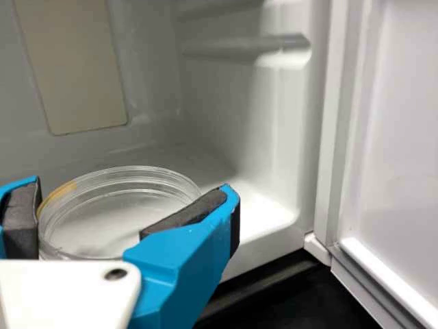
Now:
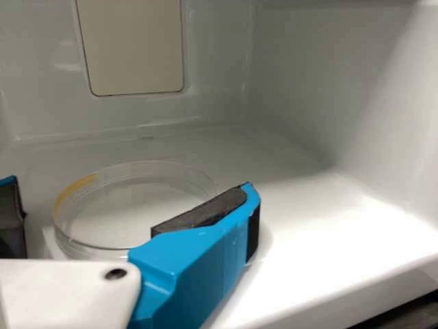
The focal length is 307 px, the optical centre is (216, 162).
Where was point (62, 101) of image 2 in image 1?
[28, 142]
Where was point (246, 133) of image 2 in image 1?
[181, 153]
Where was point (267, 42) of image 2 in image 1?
[189, 81]
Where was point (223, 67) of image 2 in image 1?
[159, 102]
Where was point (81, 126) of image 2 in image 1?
[45, 160]
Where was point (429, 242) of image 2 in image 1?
[281, 216]
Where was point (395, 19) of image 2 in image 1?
[249, 72]
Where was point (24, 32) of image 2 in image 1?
out of view
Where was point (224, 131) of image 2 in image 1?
[164, 152]
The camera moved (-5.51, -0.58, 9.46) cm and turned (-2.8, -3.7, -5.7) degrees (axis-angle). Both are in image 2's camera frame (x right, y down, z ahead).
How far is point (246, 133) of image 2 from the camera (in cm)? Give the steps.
In image 1: (181, 153)
Lens distortion: small
With the camera's turn undone = (181, 153) rotated by (2.8, 3.7, 5.7) degrees = (203, 136)
Shift in x = 203 - 246 = -43 px
Pixels from centre = 203 - 216 = -13 px
Depth = (focal length × move right - pixels from centre × move ahead) / shift = (307 × (-5.51) - (-13) × 9.46) / (-43) = (-1691.57 - (-122.98)) / (-43) = -1568.59 / (-43) = 36.5 cm
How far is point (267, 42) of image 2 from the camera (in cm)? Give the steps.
In image 1: (189, 81)
Lens distortion: small
With the camera's turn undone = (189, 81) rotated by (2.8, 3.7, 5.7) degrees = (218, 64)
Shift in x = 218 - 267 = -49 px
Pixels from centre = 218 - 216 = 2 px
Depth = (focal length × move right - pixels from centre × move ahead) / shift = (307 × (-5.51) - 2 × 9.46) / (-49) = (-1691.57 - 18.92) / (-49) = -1710.49 / (-49) = 34.9 cm
